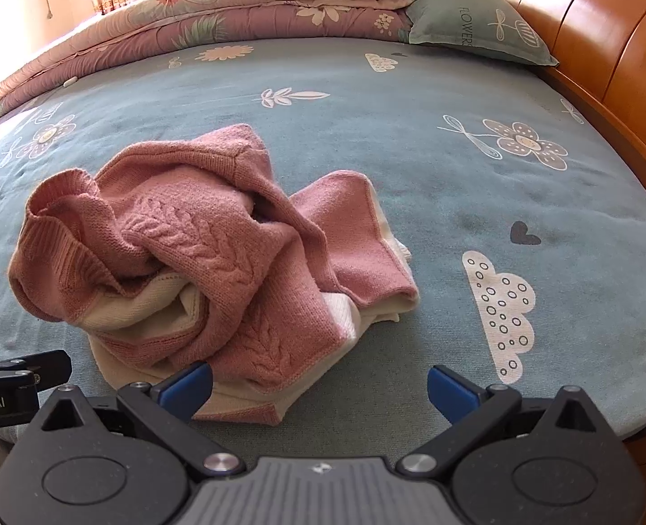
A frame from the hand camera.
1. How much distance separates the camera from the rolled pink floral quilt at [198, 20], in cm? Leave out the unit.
74.5
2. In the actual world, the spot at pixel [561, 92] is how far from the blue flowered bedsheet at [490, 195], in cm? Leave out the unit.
66.9
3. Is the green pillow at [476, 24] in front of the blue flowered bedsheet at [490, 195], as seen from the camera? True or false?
false
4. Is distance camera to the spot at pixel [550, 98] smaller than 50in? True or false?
true
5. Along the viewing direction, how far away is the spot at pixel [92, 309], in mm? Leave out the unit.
149
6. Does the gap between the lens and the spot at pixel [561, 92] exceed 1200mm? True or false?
false
